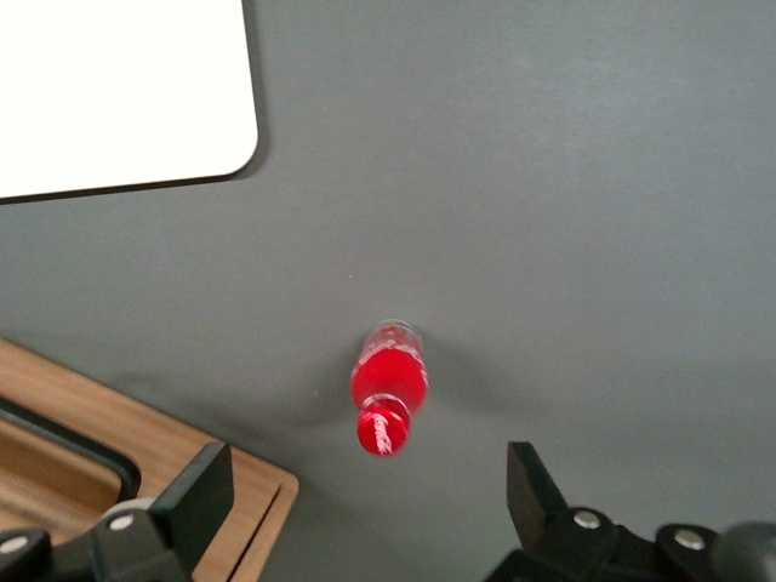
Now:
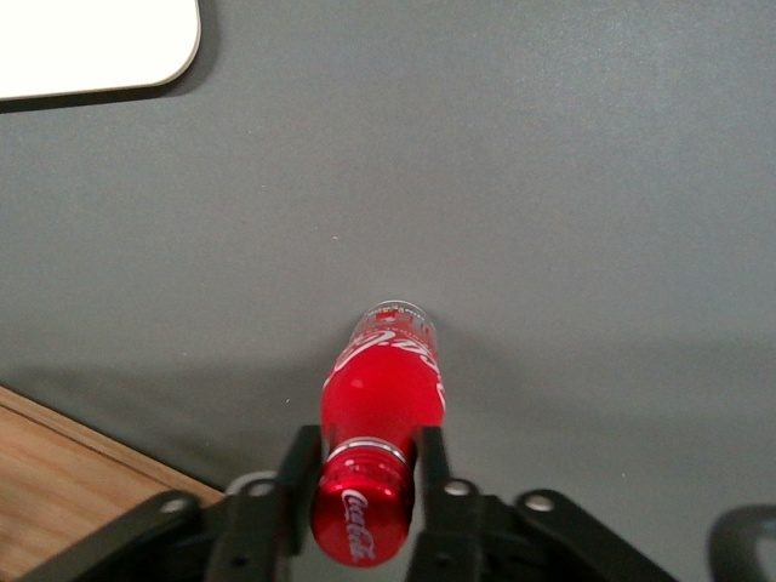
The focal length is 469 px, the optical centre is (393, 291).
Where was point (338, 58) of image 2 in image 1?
[352, 154]
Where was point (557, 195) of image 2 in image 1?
[505, 245]
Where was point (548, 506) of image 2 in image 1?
on the gripper
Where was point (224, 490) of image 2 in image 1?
[269, 462]
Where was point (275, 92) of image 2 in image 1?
[308, 177]
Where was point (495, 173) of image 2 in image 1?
[461, 231]
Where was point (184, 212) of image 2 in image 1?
[243, 260]
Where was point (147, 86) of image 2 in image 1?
[218, 173]
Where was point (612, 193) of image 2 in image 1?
[543, 243]
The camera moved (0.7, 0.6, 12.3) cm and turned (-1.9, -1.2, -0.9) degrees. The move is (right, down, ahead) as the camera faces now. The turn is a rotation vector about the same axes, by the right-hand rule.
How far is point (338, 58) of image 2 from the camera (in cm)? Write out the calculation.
In image 1: (352, 154)
Lens distortion: small
Corrected for the turn = (352, 154) rotated by (1.9, 1.2, 0.9) degrees = (364, 137)
Disparity in y = 137 - 58 = 79 px
Pixels from centre = 137 - 291 = -154 px
Depth = (focal length · move down - pixels from centre · move ahead) / disparity = (469 · 0.6 - (-154) · 12.3) / 79 = (281.4 - (-1894.2)) / 79 = 2175.6 / 79 = 27.5 cm
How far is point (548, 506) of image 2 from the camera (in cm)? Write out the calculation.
In image 1: it moves with the camera, so can't triangulate
Depth ≈ 9.9 cm
